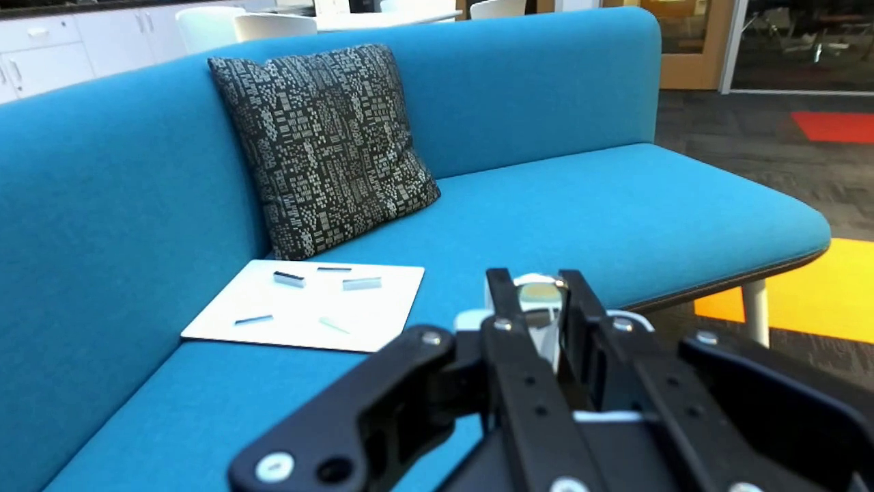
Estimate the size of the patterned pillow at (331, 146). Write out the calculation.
Actual size ~ 31.3 cm
Edge pixels: (299, 56), (362, 233)
Size in pixels = sqrt((362 - 299)**2 + (233 - 56)**2) = 188 px
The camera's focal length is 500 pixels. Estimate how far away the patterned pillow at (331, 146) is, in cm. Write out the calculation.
Depth = focal length * actual size / size in pixels = 500 * 31.3 / 188 = 83.2 cm
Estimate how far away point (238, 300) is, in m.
0.717
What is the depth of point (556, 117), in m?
1.144
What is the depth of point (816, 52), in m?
3.769
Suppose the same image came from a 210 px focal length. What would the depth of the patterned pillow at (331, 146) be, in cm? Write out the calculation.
Depth = focal length * actual size / size in pixels = 210 * 31.3 / 188 = 35.0 cm
